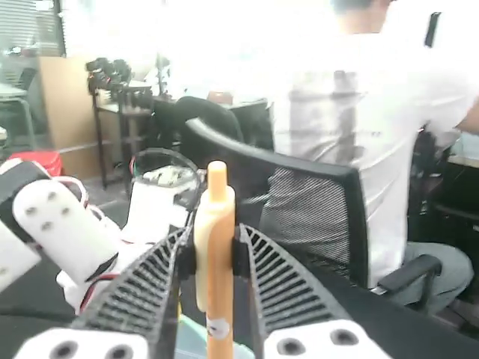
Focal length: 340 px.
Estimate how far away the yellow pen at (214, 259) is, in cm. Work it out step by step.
Real size ≈ 1.3 cm
Edges: (196, 259), (231, 260)
Size in pixels = √((231 − 196)² + (260 − 259)²) = 35 px
Depth = focal length × real size ÷ size in pixels = 340 × 1.3 ÷ 35 = 12.6 cm
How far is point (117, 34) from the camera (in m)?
2.57
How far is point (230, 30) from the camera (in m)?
2.40
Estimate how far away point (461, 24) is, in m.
1.29
